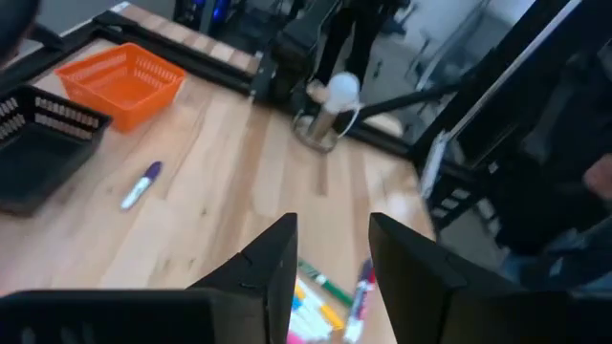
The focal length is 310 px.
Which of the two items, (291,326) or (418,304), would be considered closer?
(418,304)

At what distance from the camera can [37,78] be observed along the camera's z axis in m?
0.458

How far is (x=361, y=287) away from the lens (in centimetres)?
43.6

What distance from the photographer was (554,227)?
109.4cm

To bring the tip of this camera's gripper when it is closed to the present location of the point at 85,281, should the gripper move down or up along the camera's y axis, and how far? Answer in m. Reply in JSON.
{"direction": "down", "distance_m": 0.089}

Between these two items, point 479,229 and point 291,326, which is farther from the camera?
point 479,229

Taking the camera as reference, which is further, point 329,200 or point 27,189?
point 329,200

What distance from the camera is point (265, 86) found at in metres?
0.672

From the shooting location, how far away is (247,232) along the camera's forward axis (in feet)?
1.419

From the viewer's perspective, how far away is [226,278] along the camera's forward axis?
0.062 meters

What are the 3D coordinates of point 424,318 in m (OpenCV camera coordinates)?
(0.026, 0.032, 0.069)

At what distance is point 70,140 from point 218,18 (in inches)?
78.66

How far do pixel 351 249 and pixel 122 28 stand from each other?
0.614 meters

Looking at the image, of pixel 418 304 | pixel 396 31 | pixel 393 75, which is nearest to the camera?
pixel 418 304

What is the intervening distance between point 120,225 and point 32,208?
0.274ft

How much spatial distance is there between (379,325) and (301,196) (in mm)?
226

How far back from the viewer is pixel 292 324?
0.361m

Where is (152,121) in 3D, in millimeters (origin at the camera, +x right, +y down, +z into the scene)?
(-252, -86, 500)

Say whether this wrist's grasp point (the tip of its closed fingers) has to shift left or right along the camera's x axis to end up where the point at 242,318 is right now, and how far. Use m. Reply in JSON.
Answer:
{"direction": "left", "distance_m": 0.020}

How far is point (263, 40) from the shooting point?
8.142 ft

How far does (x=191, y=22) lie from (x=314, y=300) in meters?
2.399

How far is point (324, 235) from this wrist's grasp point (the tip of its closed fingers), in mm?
386

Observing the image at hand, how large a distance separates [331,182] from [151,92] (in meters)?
0.359

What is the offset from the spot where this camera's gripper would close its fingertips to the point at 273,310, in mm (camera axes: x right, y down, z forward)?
(-17, 10, -43)

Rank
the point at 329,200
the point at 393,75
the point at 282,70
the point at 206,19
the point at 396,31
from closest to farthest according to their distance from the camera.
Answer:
the point at 329,200 < the point at 282,70 < the point at 206,19 < the point at 396,31 < the point at 393,75

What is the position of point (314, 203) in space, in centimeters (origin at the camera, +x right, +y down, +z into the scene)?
(1.1, 4.8, 52.7)

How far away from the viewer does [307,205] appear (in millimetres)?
516
